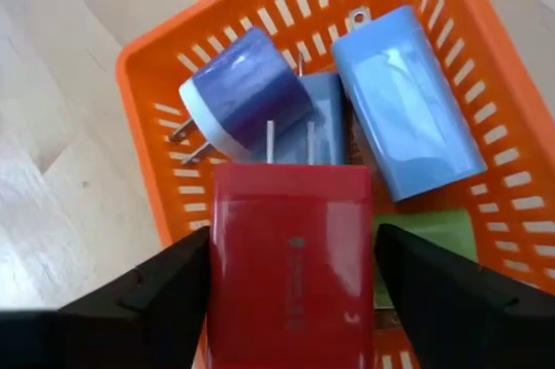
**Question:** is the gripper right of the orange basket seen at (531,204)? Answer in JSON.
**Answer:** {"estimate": false}

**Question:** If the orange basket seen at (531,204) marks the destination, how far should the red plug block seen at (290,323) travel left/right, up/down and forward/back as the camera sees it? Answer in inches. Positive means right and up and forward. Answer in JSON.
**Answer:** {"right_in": 2.6, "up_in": 1.1, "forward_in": 0.3}

